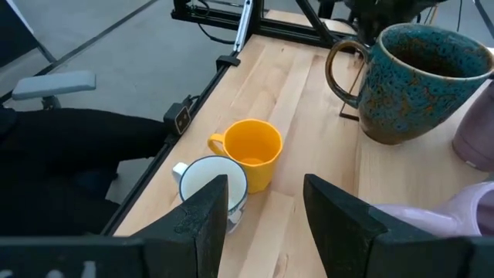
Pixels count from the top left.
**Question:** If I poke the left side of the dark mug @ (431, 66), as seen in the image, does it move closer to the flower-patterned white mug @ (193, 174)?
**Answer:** No

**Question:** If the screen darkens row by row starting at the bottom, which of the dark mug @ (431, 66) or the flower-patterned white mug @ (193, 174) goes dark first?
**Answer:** The flower-patterned white mug

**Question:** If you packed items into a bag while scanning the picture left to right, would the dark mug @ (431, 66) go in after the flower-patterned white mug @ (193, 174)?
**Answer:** Yes

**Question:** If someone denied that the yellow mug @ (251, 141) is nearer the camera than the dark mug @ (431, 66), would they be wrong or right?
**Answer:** Right

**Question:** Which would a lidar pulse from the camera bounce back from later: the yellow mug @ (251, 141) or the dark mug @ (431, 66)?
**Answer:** The yellow mug

